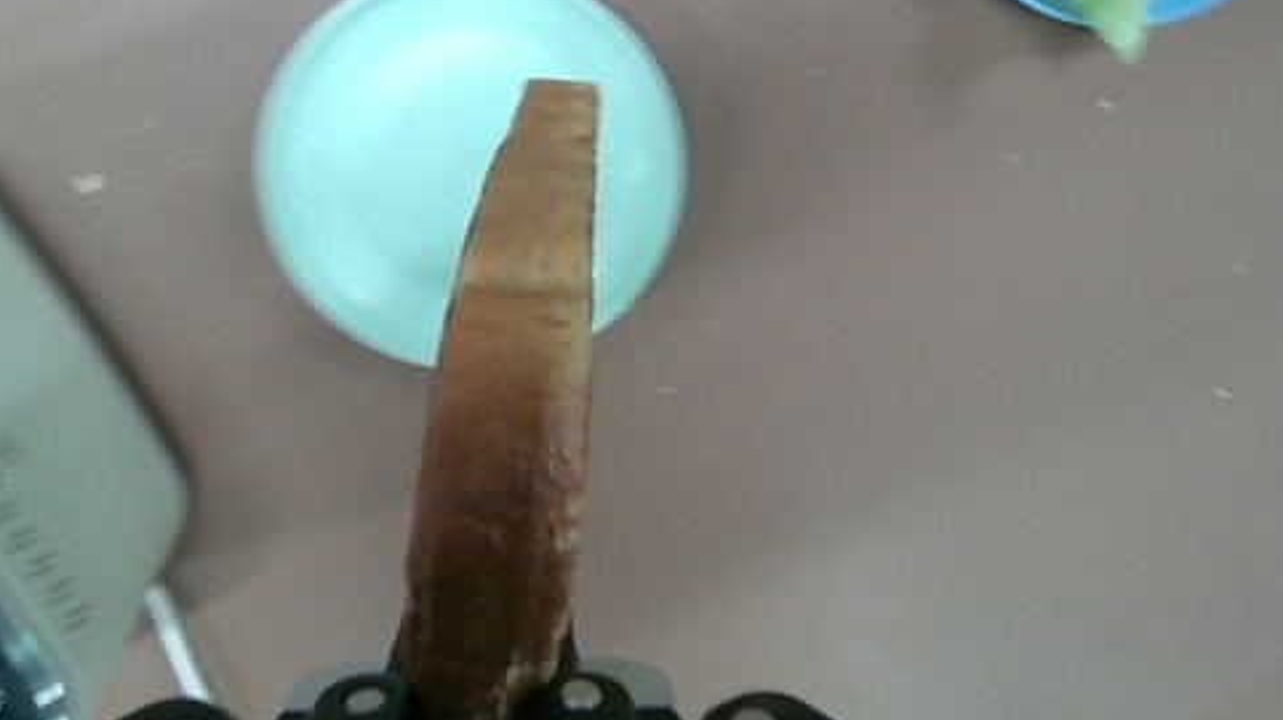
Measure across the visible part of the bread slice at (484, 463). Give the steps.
Real size: about 1.8 cm
Edges: (423, 455), (584, 478)
Size in the image = sqrt((584 - 423)^2 + (478 - 455)^2) = 163 px
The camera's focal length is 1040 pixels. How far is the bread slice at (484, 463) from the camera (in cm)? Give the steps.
Distance from the camera = focal length * real size / size in the image = 1040 * 1.8 / 163 = 11.5 cm
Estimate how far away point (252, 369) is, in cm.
53.7
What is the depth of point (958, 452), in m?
0.58
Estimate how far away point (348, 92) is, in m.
0.49
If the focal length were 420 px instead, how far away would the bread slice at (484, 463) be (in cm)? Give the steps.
Distance from the camera = focal length * real size / size in the image = 420 * 1.8 / 163 = 4.6 cm
